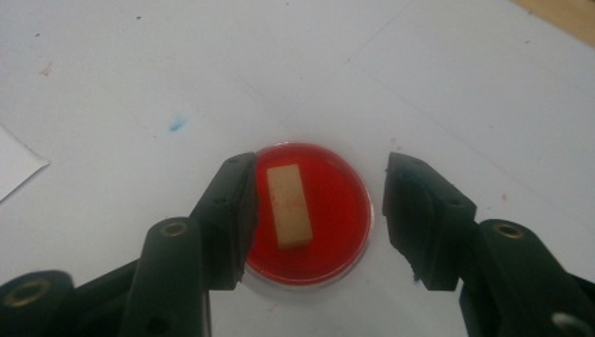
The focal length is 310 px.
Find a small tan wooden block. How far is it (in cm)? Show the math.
Position in the image: (285, 188)
Endpoints: (282, 166), (296, 246)
Size in pixels = √((296 − 282)² + (246 − 166)²) = 81 px
Physical size ≈ 3.8 cm
Distance from the camera = focal length × physical size / size in pixels = 310 × 3.8 / 81 = 14.5 cm
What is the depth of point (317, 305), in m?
0.156
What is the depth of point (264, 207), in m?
0.156
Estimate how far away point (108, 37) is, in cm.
20.9
